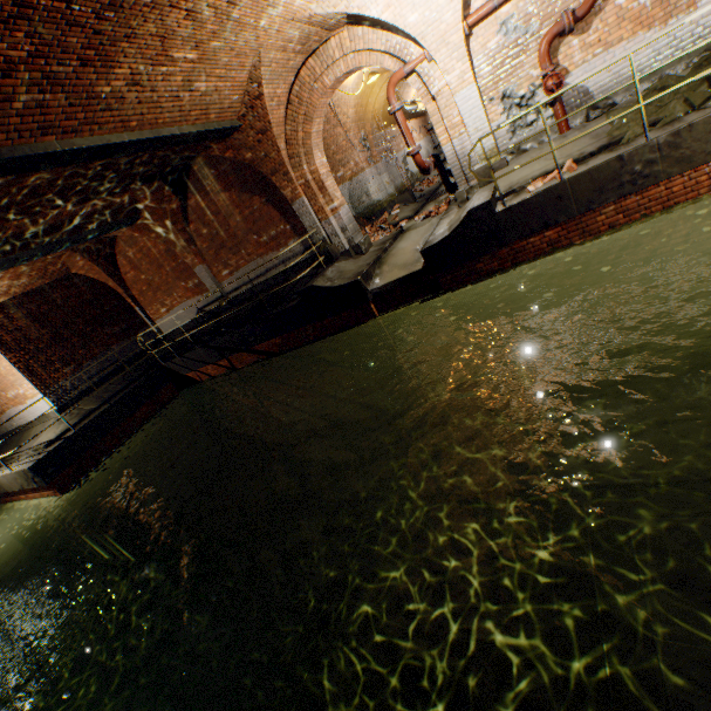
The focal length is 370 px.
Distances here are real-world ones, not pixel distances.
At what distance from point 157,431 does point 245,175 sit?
9131 millimetres

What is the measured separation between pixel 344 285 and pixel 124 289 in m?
11.2

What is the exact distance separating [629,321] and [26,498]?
704 inches

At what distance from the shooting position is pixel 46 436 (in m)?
12.4

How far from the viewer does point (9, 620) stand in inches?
414

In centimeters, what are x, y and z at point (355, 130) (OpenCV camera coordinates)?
(-1, -855, 1435)

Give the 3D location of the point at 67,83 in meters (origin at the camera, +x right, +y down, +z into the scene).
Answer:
(-3.81, -3.59, 4.96)

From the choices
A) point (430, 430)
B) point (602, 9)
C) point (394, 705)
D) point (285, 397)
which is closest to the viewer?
point (394, 705)

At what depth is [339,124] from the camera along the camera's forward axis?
45.3 ft

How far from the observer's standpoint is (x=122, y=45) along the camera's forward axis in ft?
16.6

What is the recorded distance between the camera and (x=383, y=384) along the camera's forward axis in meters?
10.8

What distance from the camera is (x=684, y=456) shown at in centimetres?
678

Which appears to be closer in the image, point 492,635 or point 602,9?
point 492,635

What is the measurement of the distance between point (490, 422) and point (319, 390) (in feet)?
17.0

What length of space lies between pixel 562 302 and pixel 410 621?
703 centimetres

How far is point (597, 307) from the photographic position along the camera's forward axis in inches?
303

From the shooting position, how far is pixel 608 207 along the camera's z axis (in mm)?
6739

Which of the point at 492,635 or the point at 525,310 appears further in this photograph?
the point at 525,310

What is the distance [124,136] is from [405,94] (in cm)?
1691

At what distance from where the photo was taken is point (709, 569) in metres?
5.56

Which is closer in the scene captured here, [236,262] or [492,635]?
[492,635]

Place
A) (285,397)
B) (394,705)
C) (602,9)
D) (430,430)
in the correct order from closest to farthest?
(394,705) < (602,9) < (430,430) < (285,397)

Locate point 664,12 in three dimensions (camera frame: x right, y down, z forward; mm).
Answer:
(5488, -6092, 6771)
